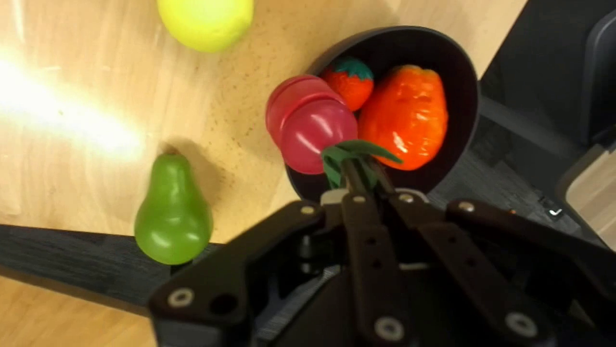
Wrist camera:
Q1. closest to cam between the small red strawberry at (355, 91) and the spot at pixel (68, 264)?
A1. The small red strawberry at (355, 91), by the look of it.

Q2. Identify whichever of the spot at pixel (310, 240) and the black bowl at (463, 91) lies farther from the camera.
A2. The black bowl at (463, 91) lies farther out.

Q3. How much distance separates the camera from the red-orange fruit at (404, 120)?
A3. 28.0cm from the camera.

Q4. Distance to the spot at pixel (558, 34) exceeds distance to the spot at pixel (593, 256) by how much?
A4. My estimate is 92.2cm.

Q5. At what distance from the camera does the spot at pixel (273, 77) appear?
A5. Looks like 30.0cm.

